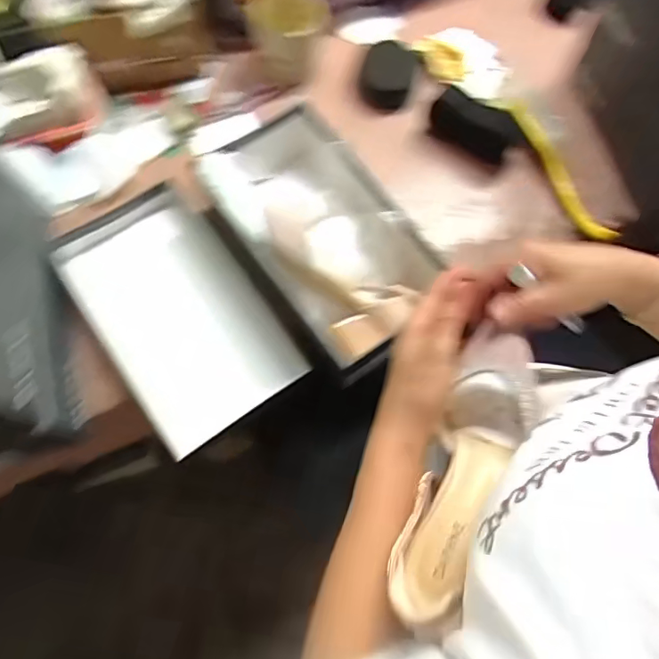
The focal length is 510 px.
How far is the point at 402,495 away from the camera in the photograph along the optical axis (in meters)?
0.365

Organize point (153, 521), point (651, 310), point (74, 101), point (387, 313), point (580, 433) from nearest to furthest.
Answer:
point (580, 433)
point (651, 310)
point (387, 313)
point (74, 101)
point (153, 521)

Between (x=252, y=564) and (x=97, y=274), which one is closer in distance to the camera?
(x=97, y=274)

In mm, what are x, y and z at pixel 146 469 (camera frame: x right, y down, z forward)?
(-328, 252, 922)

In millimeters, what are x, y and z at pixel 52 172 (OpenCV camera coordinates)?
(-335, -190, 622)

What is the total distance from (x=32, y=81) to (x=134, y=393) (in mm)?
383

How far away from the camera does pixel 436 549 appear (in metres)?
0.359

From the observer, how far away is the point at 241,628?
0.982 meters

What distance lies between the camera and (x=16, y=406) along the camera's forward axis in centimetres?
45.3

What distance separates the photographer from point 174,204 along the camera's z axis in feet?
2.060

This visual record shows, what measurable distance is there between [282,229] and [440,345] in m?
0.257

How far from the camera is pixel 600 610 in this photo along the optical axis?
20.4 cm

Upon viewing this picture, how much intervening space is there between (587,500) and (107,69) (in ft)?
2.336

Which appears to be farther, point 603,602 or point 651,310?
point 651,310

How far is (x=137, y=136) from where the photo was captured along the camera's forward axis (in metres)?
0.648

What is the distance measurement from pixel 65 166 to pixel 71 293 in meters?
0.163

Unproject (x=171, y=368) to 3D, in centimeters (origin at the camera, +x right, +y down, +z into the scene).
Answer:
(-17.8, 4.4, 58.1)

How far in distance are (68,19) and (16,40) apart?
0.230 feet

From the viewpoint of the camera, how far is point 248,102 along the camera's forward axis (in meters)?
0.715

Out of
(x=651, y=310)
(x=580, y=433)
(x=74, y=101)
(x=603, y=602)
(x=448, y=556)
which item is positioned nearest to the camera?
(x=603, y=602)

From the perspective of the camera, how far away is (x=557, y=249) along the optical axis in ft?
1.383

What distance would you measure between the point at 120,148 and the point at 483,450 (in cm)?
55.6

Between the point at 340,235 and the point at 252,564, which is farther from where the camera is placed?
the point at 252,564
